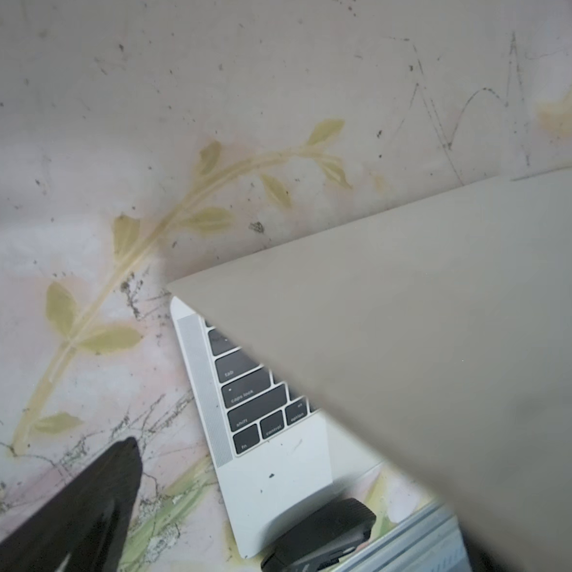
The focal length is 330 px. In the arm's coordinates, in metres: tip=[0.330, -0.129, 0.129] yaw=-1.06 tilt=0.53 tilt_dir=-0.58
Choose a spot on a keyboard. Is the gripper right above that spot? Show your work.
Keyboard: at (265, 407)
Spot straight below the gripper: (207, 327)
Gap right in the picture ≈ 0.036 m
Gap up in the picture ≈ -0.063 m
Picture right, in the arm's axes = (cos(yaw), sin(yaw)) = (cos(-1.06), sin(-1.06)) = (0.489, -0.872)
Picture up, in the arm's axes = (-sin(yaw), cos(yaw)) = (0.872, 0.489)
Move = gap right × picture right + gap up × picture up = 0.036 × (0.489, -0.872) + (-0.063) × (0.872, 0.489) = (-0.037, -0.062) m
New position = tip + move = (0.330, -0.129) + (-0.037, -0.062) = (0.293, -0.191) m
Length of the move = √((-0.037)² + (-0.062)²) = 0.072 m
Lined up (within 0.02 m)? 0.072 ≥ 0.02, so no
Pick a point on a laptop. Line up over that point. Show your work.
Laptop: at (287, 459)
Spot straight below the gripper: (207, 327)
Gap right in the picture ≈ 0.055 m
Gap up in the picture ≈ -0.116 m
Picture right, in the arm's axes = (cos(yaw), sin(yaw)) = (cos(-1.06), sin(-1.06)) = (0.489, -0.872)
Picture up, in the arm's axes = (-sin(yaw), cos(yaw)) = (0.872, 0.489)
Move = gap right × picture right + gap up × picture up = 0.055 × (0.489, -0.872) + (-0.116) × (0.872, 0.489) = (-0.074, -0.105) m
New position = tip + move = (0.330, -0.129) + (-0.074, -0.105) = (0.256, -0.234) m
Length of the move = √((-0.074)² + (-0.105)²) = 0.128 m
Lined up already (within 0.02 m)? 0.128 ≥ 0.02, so no
